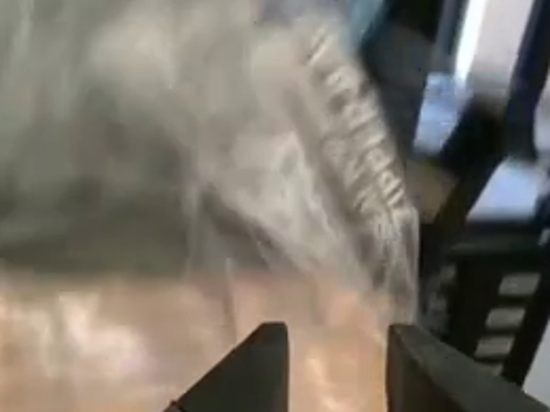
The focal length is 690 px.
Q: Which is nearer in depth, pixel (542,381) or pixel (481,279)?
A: In the comparison between pixel (542,381) and pixel (481,279), the closer to the camera is pixel (481,279).
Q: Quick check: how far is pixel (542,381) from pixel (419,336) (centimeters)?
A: Measured point to point, pixel (542,381) and pixel (419,336) are 165.5 centimeters apart.
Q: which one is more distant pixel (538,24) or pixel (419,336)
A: Ranking pixel (538,24) and pixel (419,336) by depth, the farther comes out as pixel (538,24).
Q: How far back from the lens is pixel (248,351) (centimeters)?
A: Relative to the camera, pixel (248,351) sits at a depth of 9.0 centimeters.
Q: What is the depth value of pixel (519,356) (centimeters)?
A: The distance between the lens and pixel (519,356) is 78.4 centimeters.
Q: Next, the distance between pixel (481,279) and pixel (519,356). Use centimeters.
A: The estimated distance from pixel (519,356) to pixel (481,279) is 13.0 centimeters.
